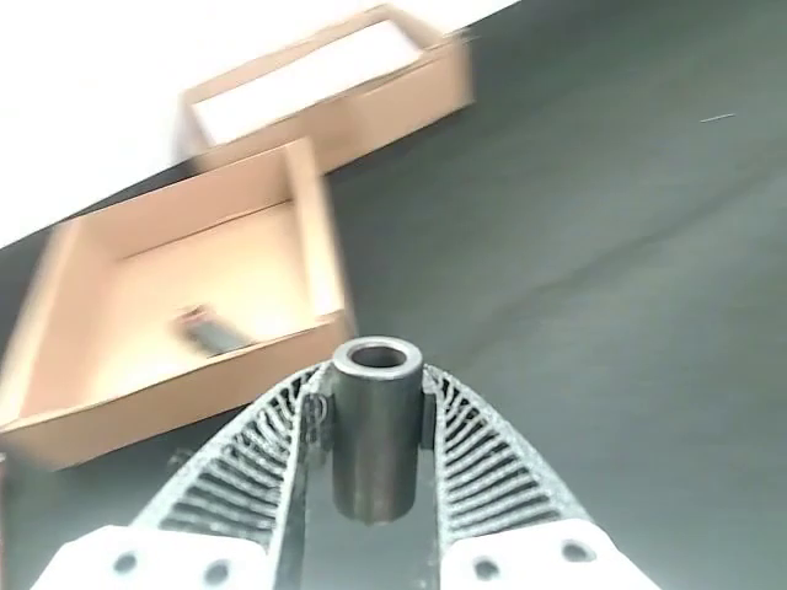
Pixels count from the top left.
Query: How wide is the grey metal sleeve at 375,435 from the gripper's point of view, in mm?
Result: 20 mm.
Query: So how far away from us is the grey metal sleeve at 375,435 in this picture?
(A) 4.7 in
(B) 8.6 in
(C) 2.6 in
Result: A
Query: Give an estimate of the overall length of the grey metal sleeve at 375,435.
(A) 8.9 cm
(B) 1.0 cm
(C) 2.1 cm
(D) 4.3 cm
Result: D
